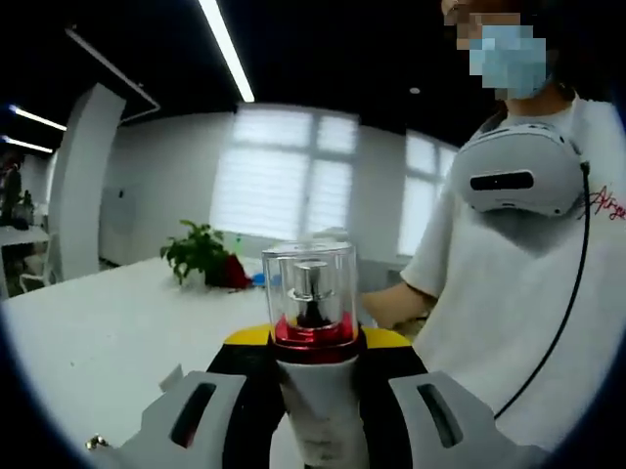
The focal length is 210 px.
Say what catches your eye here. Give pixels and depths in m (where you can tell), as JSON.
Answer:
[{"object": "thick white column", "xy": [80, 186]}, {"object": "potted plant", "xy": [196, 252], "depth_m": 0.899}, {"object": "person", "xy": [528, 275]}]

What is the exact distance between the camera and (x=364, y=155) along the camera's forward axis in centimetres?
257.0

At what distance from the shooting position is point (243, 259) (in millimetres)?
1887

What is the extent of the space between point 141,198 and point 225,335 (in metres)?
2.939

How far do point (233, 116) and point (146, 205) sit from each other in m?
1.800

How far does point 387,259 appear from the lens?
2644 millimetres

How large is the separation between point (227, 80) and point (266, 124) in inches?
35.36

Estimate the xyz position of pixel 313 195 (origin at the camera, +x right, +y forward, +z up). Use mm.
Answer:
(-45, 2538, 461)

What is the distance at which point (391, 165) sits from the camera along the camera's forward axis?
2.604m

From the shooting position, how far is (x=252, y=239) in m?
2.484

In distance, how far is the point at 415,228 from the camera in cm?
265.5

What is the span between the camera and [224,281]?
1090 millimetres

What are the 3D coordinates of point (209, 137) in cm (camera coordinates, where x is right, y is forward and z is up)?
(-146.6, 235.3, 131.2)

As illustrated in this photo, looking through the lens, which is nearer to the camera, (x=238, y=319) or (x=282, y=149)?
(x=238, y=319)

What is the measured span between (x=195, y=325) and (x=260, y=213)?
77.97 inches

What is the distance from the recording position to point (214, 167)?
2383mm

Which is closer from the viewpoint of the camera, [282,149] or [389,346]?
[389,346]

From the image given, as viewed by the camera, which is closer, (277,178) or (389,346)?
(389,346)
